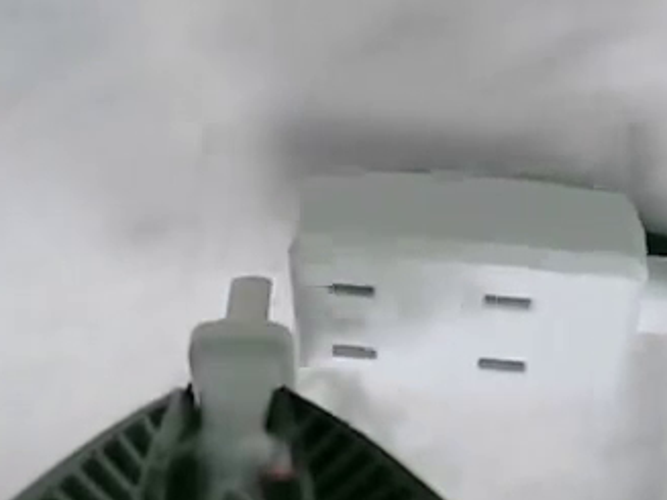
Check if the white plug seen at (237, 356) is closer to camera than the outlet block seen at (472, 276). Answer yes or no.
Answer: Yes
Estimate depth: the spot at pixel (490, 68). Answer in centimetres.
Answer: Maybe 15.0cm.
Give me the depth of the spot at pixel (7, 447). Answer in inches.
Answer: Estimated at 8.0in.
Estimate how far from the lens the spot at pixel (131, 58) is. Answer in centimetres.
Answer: Roughly 16.1cm from the viewpoint.
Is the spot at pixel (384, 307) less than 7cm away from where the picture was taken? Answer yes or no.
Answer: No
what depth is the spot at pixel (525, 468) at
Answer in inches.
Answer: The depth is 7.1in.
